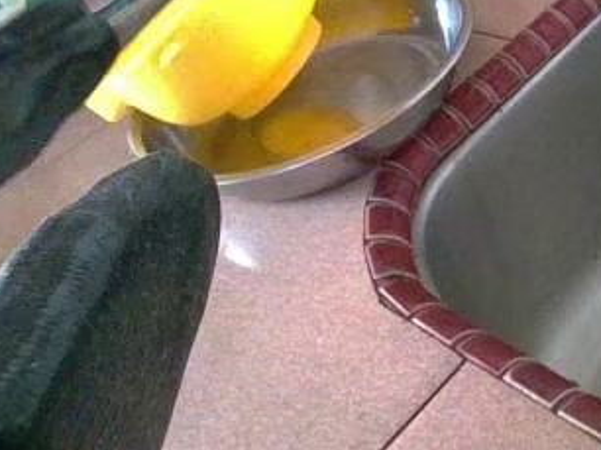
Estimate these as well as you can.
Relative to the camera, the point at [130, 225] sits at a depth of 8.2 cm.
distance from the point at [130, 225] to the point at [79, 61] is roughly 14.9 cm
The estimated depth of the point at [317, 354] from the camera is 26.1 cm.
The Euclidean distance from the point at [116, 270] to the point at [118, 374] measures 0.9 cm.
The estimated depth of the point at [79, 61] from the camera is 21.8 cm.
